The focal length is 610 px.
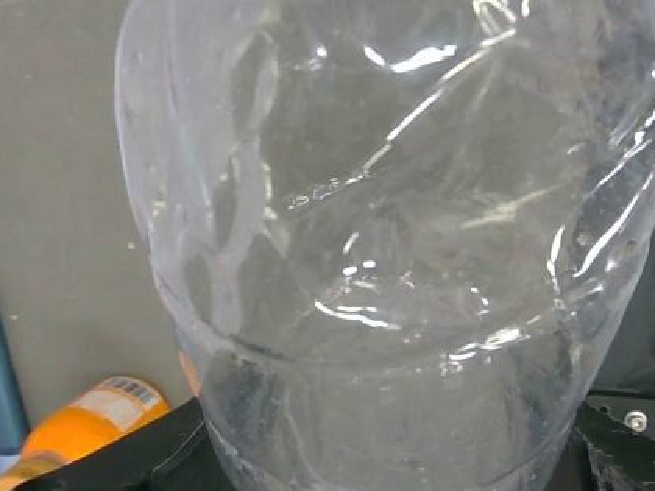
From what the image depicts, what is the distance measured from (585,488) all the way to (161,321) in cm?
37.0

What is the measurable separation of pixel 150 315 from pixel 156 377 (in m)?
0.045

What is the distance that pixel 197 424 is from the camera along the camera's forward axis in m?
0.103

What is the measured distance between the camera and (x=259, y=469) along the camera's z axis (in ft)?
0.325

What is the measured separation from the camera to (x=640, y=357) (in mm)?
354

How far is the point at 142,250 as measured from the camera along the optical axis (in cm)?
41.7

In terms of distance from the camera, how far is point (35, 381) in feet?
1.480

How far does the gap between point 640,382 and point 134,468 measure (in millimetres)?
355

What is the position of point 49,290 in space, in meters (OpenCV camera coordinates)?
(-0.191, 0.032, 0.437)

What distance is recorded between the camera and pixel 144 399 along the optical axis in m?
0.409

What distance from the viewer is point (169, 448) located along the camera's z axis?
0.090 metres

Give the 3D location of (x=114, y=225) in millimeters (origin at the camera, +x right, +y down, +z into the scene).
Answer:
(-140, -13, 419)

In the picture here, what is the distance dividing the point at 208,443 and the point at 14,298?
1.303ft

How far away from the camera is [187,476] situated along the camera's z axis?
88mm

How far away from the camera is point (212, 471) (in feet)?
0.328

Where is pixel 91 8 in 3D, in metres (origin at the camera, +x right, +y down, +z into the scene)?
(-0.144, -0.145, 0.400)
